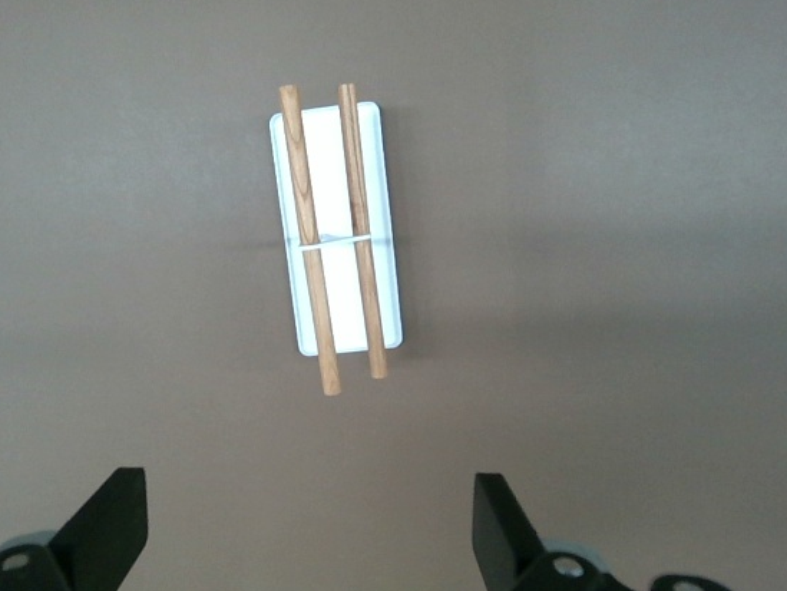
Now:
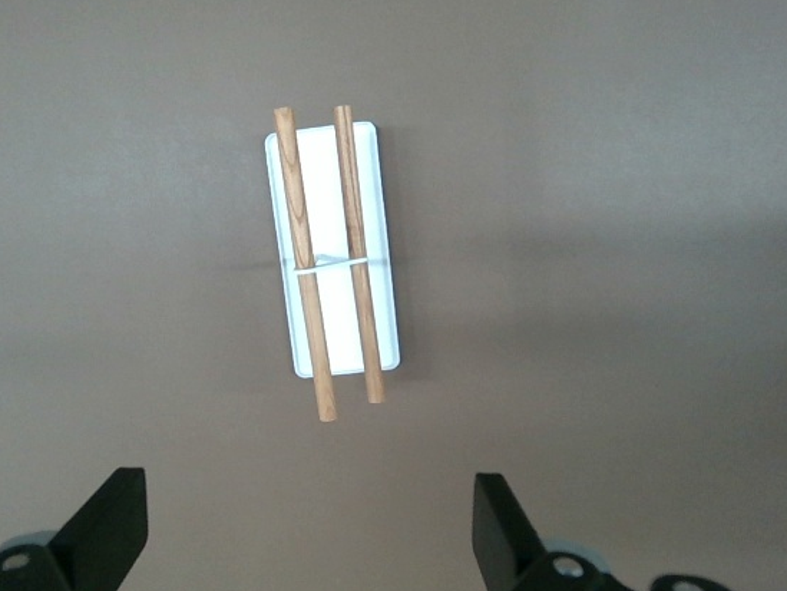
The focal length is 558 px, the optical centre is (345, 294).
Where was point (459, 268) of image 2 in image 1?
[461, 248]
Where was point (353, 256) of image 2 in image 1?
[357, 232]
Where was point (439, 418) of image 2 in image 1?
[441, 396]
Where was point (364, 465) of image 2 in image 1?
[367, 442]
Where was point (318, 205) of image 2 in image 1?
[323, 185]
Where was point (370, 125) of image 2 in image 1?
[374, 105]
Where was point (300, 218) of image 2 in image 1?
[305, 195]
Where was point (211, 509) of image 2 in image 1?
[216, 486]
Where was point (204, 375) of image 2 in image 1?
[209, 353]
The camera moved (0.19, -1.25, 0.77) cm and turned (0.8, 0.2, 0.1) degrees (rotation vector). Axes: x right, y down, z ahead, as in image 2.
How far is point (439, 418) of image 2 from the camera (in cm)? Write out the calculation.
Match in image 1: (441, 396)
Lens distortion: small
Corrected for the turn = (441, 396) rotated by (-0.8, -0.2, -0.1) degrees = (439, 404)
Disparity in y = 404 − 418 = -14 px
Pixels from centre = 404 − 294 = 110 px
Depth = (focal length × move down − pixels from centre × move ahead) ÷ disparity = (558 × (-1.25) − 110 × 0.77) ÷ (-14) = (-697.5 − 84.7) ÷ (-14) = -782.2 ÷ (-14) = 55.9 cm
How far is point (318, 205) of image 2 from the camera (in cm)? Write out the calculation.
Match in image 1: (323, 185)
Lens distortion: small
Corrected for the turn = (323, 185) rotated by (-0.8, -0.2, -0.1) degrees = (321, 193)
Disparity in y = 193 − 205 = -12 px
Pixels from centre = 193 − 294 = -101 px
Depth = (focal length × move down − pixels from centre × move ahead) ÷ disparity = (558 × (-1.25) − (-101) × 0.77) ÷ (-12) = (-697.5 − (-77.77)) ÷ (-12) = -619.73 ÷ (-12) = 51.6 cm
